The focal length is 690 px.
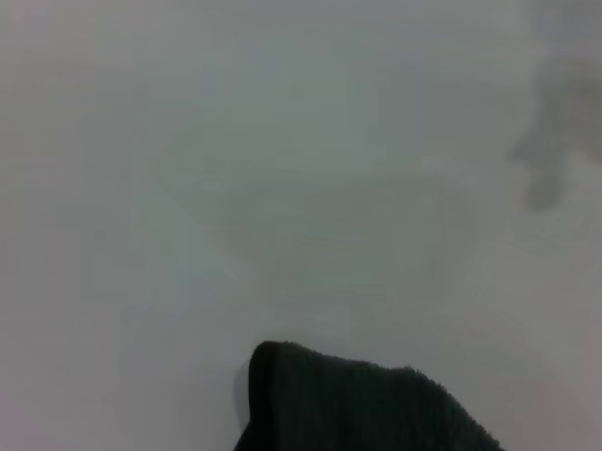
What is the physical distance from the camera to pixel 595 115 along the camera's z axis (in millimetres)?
330

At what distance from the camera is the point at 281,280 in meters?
0.260

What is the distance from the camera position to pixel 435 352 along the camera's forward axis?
0.247 m

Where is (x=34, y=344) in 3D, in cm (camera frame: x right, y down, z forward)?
(-9.1, 4.1, 23.6)

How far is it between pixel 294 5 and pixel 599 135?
0.164 metres

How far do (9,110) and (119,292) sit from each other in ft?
0.367

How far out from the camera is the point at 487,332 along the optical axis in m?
0.254

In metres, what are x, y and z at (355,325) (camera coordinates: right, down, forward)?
(0.020, 0.036, 0.251)

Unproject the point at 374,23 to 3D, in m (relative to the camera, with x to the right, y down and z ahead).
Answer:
(0.038, -0.105, 0.362)

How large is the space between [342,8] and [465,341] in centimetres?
19.9

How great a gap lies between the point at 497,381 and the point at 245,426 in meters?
0.087

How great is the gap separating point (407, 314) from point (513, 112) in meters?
0.126

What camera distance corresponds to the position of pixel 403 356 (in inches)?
9.63

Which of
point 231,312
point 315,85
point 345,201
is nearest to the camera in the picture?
point 231,312

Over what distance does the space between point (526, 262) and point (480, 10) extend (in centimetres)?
16.3

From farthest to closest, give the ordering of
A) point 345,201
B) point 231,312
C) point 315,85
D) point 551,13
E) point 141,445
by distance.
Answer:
point 551,13
point 315,85
point 345,201
point 231,312
point 141,445

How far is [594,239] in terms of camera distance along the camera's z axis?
0.285m

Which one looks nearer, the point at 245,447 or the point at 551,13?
the point at 245,447

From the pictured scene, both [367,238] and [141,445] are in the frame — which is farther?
[367,238]

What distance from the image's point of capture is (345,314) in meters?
0.254

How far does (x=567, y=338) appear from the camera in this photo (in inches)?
10.05

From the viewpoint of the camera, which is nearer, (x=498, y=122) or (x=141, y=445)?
(x=141, y=445)

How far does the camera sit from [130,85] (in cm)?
32.1
